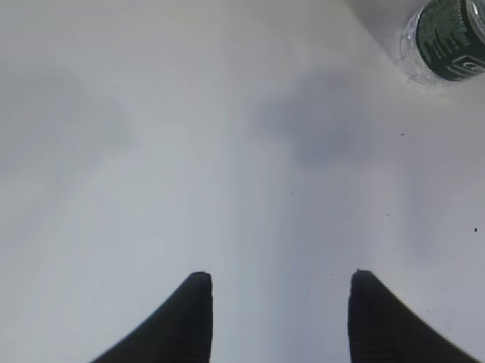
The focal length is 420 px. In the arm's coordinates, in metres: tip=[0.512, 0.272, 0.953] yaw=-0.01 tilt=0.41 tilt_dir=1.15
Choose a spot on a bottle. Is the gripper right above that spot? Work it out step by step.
Bottle: at (455, 40)
Spot straight below the gripper: (234, 238)
Error right in the image ≈ 0.124 m
Error up in the image ≈ 0.122 m
Image right, in the arm's axes = (cos(yaw), sin(yaw)) = (cos(-0.01), sin(-0.01)) = (1.000, -0.010)
Image up, in the arm's axes = (-sin(yaw), cos(yaw)) = (0.010, 1.000)
Move = error right × image right + error up × image up = 0.124 × (1.000, -0.010) + 0.122 × (0.010, 1.000) = (0.125, 0.121) m
Goal = tip + move = (0.512, 0.272) + (0.125, 0.121) = (0.637, 0.393) m
Length of the move = √(0.125² + 0.121²) = 0.174 m
Lined up (within 0.02 m)? 0.174 ≥ 0.02, so no
